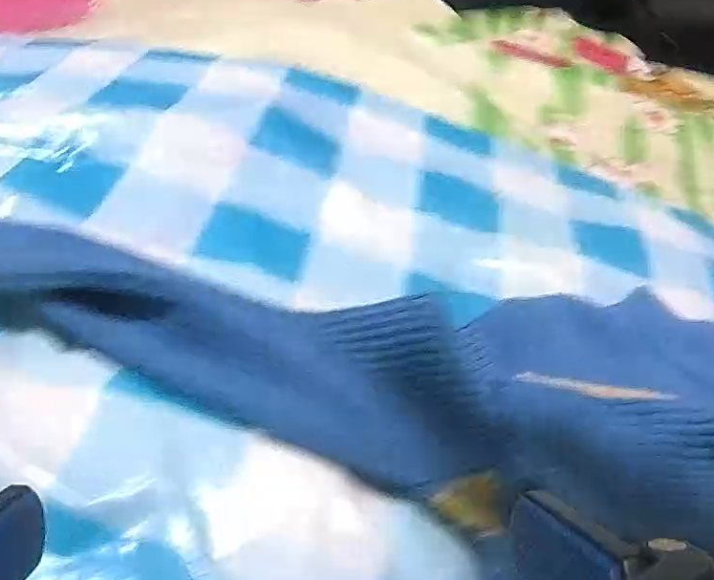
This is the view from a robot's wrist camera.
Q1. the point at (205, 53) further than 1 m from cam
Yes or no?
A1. no

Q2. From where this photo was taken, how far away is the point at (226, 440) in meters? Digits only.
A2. 0.239

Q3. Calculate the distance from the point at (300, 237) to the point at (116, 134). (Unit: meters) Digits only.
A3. 0.126

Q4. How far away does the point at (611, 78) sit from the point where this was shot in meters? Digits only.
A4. 0.839

